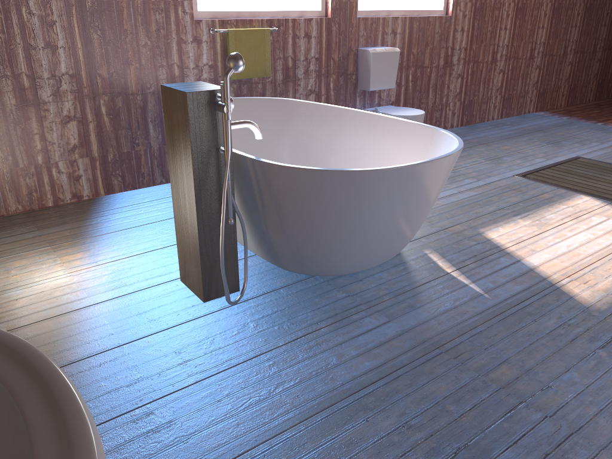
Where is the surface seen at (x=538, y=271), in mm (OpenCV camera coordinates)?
(1203, 218, 2746)

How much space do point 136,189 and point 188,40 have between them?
1146 millimetres

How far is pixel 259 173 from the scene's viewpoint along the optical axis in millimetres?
2332

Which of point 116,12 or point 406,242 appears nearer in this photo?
point 406,242

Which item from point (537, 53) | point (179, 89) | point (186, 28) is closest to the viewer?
point (179, 89)

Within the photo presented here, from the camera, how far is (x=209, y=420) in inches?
69.3

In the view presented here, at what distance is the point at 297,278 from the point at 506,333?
1.00 metres

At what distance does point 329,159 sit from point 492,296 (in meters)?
1.49

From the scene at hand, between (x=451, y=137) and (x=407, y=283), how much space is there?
79 centimetres

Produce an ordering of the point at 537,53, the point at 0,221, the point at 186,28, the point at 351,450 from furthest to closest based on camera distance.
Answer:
the point at 537,53 > the point at 186,28 > the point at 0,221 > the point at 351,450

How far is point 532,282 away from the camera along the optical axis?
2640mm

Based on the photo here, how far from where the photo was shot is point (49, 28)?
10.8 ft

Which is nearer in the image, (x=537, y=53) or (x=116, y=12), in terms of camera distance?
(x=116, y=12)

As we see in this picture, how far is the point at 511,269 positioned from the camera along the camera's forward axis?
109 inches

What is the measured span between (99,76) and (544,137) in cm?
432

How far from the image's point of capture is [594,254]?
115 inches

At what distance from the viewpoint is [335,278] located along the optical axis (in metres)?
2.67

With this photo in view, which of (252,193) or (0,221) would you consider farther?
(0,221)

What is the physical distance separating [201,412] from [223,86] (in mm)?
1226

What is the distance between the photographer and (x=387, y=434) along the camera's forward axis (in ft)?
5.60

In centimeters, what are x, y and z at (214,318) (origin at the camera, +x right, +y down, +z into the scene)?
(-40, 39, 233)

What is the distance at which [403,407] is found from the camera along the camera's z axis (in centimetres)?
182

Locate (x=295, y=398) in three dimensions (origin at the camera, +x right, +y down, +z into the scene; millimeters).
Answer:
(-37, 594, 1857)
